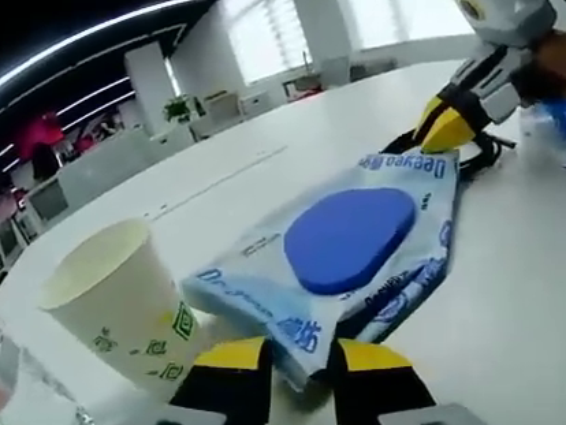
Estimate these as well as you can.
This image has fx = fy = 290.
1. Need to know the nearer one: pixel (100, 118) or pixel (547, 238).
pixel (547, 238)
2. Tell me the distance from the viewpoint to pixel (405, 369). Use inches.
3.1 inches
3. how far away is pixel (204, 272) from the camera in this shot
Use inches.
7.1 inches
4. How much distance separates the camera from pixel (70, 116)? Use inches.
175.0 inches
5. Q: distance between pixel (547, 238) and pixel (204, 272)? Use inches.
8.8 inches
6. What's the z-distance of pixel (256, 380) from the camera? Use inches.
3.1 inches
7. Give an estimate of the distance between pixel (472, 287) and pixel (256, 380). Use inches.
4.8 inches
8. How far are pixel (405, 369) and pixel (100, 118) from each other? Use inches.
252.8 inches
